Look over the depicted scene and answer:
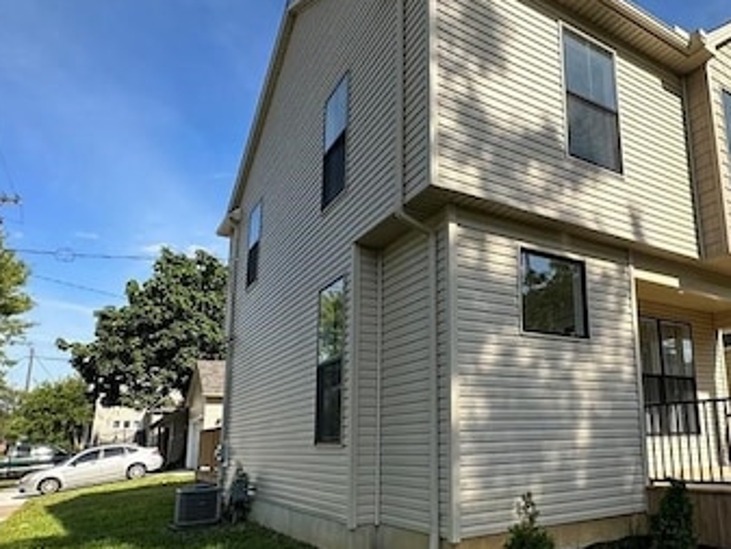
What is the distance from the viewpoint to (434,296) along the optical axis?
6.18 m

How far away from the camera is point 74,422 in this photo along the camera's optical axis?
53.7 m

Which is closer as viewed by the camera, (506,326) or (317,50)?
(506,326)

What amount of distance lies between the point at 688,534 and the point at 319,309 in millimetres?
5571

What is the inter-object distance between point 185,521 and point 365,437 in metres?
5.10

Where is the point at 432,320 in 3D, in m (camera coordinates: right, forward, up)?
(0.73, 6.16, -0.48)

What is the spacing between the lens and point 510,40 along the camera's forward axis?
22.8ft

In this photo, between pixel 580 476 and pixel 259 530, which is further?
pixel 259 530

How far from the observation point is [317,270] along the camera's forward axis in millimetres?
9001

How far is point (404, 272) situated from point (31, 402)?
57609mm

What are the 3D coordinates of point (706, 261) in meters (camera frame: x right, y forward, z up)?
(4.81, 7.65, 0.21)

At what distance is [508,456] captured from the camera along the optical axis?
5.76 meters

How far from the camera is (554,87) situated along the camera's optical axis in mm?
7047

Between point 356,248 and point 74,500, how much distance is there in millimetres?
14105

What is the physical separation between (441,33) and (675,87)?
13.8ft

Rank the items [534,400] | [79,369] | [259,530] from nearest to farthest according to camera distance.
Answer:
[534,400], [259,530], [79,369]

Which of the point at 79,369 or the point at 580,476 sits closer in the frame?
the point at 580,476

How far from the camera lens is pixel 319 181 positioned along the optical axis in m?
9.46

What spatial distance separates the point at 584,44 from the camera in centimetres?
758

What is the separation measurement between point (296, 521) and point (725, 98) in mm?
8952

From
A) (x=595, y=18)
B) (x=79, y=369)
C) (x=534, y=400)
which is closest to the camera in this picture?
(x=534, y=400)

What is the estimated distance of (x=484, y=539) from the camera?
17.8 ft

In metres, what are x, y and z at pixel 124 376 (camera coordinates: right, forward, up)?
(-13.92, 39.29, -6.33)
